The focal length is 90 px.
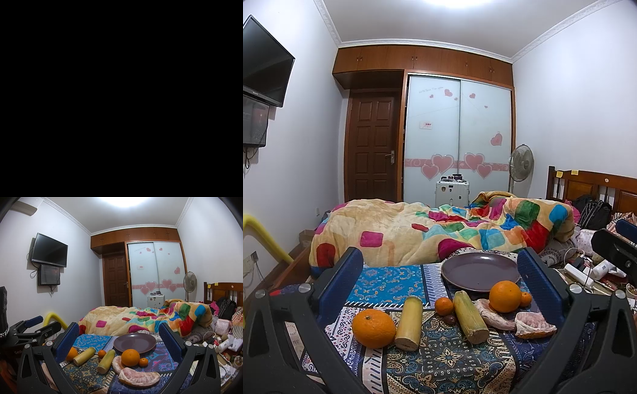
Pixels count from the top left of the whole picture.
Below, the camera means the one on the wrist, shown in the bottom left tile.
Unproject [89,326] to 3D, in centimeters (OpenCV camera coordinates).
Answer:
(-27.6, 27.7, 83.4)

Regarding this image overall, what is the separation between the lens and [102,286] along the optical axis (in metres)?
3.122

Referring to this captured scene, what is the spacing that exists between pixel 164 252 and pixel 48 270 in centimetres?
248.8

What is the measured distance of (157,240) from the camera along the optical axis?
1.957 meters

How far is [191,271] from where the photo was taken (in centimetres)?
165.3

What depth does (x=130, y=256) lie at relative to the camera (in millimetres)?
2230

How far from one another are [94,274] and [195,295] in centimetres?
275.4

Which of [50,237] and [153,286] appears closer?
[50,237]

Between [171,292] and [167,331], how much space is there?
2.319 metres

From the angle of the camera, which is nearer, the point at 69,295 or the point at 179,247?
the point at 69,295

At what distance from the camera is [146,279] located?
2.203 metres

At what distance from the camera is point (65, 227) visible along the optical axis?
4.232ft

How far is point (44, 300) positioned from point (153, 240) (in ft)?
8.781

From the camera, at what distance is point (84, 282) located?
2168 millimetres

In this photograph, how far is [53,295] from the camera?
1238 millimetres

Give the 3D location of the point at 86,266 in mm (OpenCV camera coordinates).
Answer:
(-835, -809, 2267)

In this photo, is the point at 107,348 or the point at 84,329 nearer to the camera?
the point at 107,348
